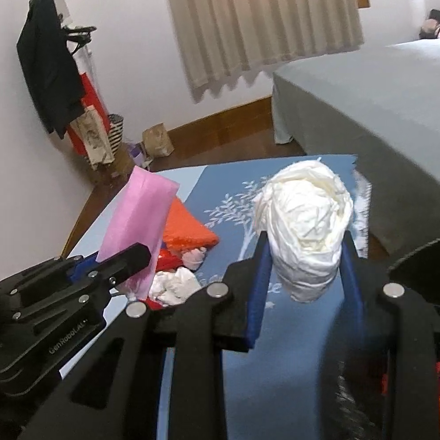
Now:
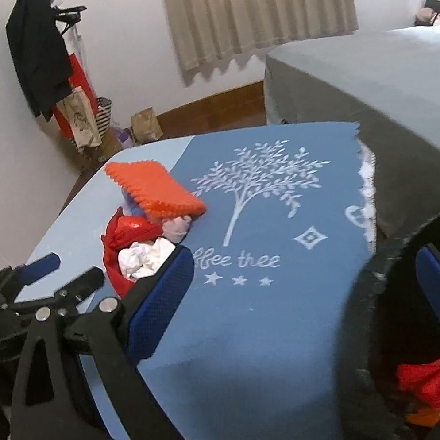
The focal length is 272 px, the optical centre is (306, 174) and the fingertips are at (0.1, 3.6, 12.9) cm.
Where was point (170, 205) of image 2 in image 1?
[188, 239]
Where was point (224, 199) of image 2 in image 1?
[234, 231]
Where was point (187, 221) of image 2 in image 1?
[203, 252]
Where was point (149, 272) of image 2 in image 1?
[171, 295]
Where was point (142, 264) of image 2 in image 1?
[166, 289]
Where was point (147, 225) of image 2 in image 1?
[169, 256]
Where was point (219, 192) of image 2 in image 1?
[230, 224]
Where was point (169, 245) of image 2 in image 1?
[188, 272]
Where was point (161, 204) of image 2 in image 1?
[181, 239]
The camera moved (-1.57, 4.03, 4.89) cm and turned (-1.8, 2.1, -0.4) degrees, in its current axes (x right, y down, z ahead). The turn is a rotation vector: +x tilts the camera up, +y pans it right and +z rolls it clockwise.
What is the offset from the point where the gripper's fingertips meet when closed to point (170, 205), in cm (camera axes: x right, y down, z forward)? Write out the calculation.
Match in image 1: (188, 239)
Lens distortion: too large to triangulate
Depth ~ 28.1 cm
Right of the camera ~ -15.6 cm
Down from the camera ~ 3.6 cm
Offset = (right, down, depth) - fingertips = (-15.6, 3.6, 28.1) - (0.1, 3.6, 12.9) = (-15.7, 0.0, 15.2) cm
Between the fingers? no
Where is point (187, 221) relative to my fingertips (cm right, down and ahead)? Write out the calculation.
Match in image 1: (203, 252)
Lens distortion: too large to triangulate
Depth ~ 30.5 cm
Right of the camera ~ -14.5 cm
Down from the camera ~ 5.8 cm
Offset = (right, down, depth) - fingertips = (-14.5, 5.8, 30.5) - (0.1, 3.6, 12.9) = (-14.6, 2.2, 17.6) cm
Between the fingers? no
